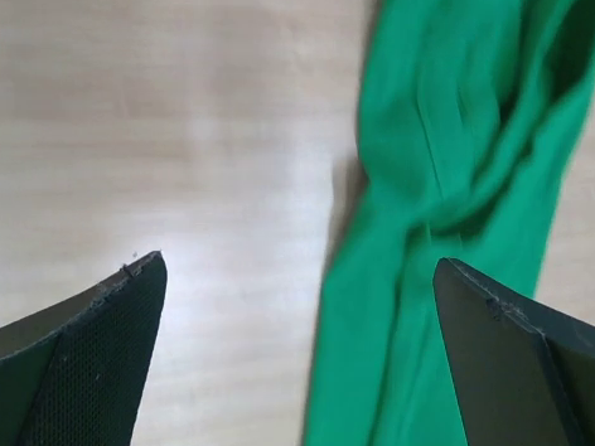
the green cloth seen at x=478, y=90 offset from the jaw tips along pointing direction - 16.2 cm
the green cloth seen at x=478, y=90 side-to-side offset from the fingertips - Right by 10.4 cm
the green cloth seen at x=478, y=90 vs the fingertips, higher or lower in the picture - Higher
